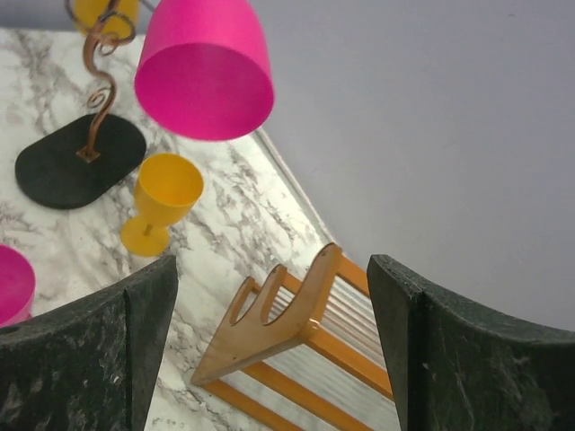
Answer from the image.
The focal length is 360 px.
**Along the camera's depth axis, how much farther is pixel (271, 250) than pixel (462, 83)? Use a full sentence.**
In this image, pixel (271, 250) is behind pixel (462, 83) by roughly 14.9 cm.

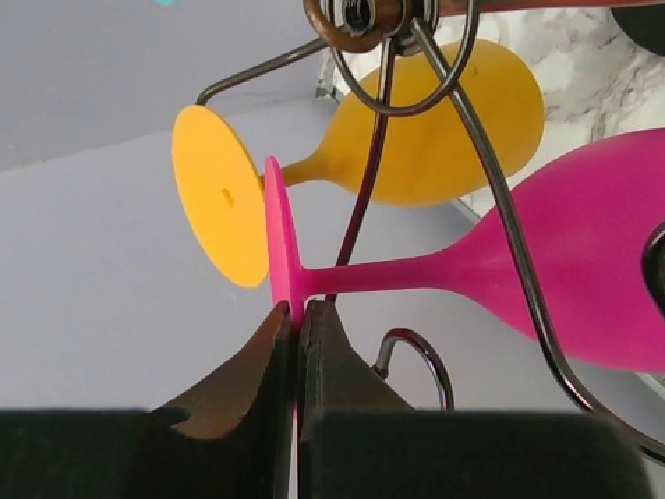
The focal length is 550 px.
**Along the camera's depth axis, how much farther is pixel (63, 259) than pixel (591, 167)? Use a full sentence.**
In this image, pixel (63, 259) is behind pixel (591, 167) by roughly 31.7 cm.

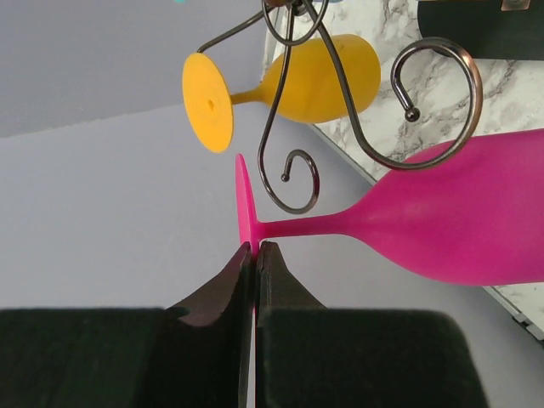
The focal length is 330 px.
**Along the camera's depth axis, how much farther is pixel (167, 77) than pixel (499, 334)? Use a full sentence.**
In this image, pixel (167, 77) is behind pixel (499, 334) by roughly 15.3 cm.

